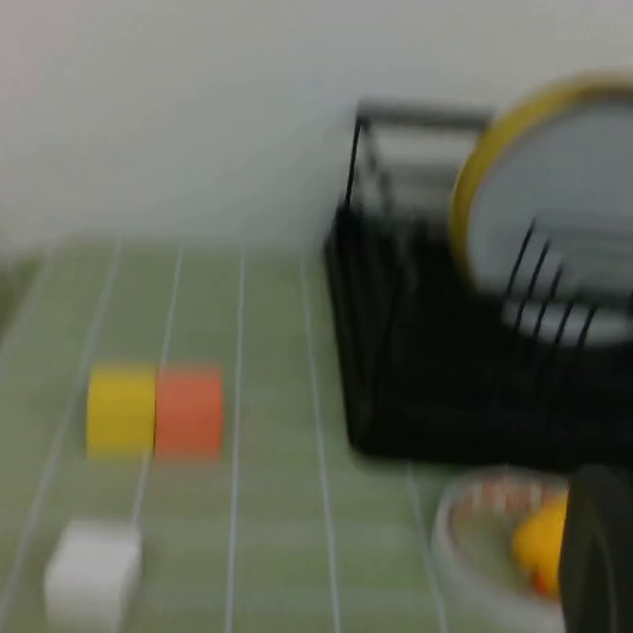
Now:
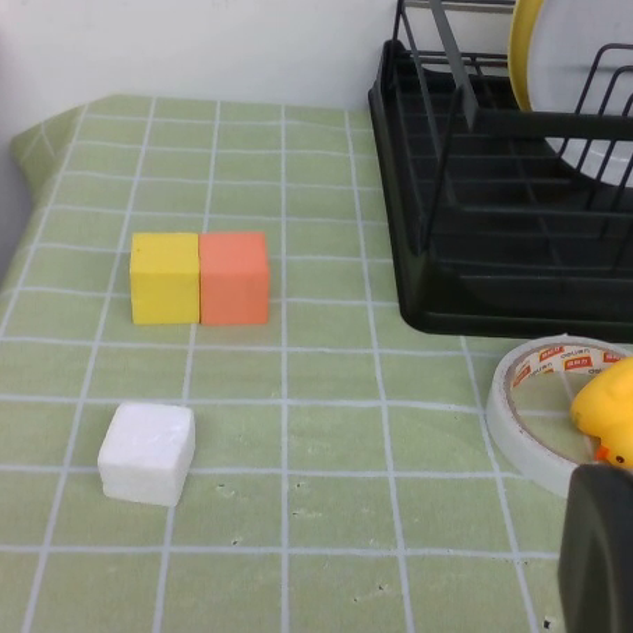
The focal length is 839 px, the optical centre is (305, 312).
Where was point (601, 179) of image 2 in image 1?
[537, 336]
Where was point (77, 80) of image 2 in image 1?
[43, 224]
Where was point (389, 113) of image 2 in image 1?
[340, 267]
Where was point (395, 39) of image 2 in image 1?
[347, 205]
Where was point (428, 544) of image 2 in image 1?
out of view
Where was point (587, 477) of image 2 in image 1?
on the gripper
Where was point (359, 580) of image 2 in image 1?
out of view
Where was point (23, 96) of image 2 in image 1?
out of view
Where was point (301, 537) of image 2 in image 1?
out of view
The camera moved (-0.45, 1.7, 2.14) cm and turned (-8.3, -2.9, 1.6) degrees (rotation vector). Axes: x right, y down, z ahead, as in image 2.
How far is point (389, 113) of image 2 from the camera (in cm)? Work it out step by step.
Match in image 1: (340, 267)
Lens distortion: small
With the camera's turn undone = (340, 267) rotated by (8.3, 2.9, -1.6) degrees = (381, 141)
Disparity in y = 141 − 113 = 28 px
Pixels from centre = 141 − 312 = -171 px
Depth = (focal length × move down − pixels from centre × move ahead) / disparity = (839 × 1.7 − (-171) × 2.14) / 28 = (1426.3 − (-365.94)) / 28 = 1792.24 / 28 = 64.0 cm
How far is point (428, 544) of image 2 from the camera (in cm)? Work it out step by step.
Match in image 1: out of view, so can't triangulate
Depth by eye ≈ 37.6 cm
